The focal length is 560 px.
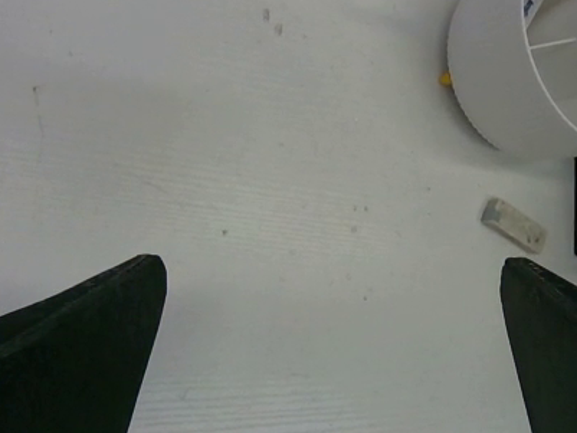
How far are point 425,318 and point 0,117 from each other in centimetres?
27.9

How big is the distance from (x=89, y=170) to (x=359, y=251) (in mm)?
167

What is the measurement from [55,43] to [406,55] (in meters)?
0.221

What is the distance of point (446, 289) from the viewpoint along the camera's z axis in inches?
15.26

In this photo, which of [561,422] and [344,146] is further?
[344,146]

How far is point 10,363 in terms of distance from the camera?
90mm

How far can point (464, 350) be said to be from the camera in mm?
389

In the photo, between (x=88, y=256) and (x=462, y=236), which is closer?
(x=88, y=256)

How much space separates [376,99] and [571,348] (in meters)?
0.297

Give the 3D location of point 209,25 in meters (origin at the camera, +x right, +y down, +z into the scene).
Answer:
(-0.046, -0.114, 0.339)

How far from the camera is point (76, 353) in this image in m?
0.110

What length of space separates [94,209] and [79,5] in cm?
11.1

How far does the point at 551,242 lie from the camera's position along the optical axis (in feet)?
1.397

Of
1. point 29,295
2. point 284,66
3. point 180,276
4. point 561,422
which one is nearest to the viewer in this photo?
point 561,422

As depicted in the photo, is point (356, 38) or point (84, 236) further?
point (356, 38)

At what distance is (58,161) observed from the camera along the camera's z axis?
307mm

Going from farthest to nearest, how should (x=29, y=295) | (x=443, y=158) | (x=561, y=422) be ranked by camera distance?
(x=443, y=158) > (x=29, y=295) > (x=561, y=422)

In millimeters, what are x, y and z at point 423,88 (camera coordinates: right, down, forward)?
(96, -91, 391)

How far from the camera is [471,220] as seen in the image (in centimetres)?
39.9

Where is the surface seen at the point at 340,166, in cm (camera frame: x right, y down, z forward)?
(3.4, -3.3, 36.4)

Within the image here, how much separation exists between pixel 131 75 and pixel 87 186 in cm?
6.6

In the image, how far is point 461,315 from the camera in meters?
0.391

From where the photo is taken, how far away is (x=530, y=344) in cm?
12.2
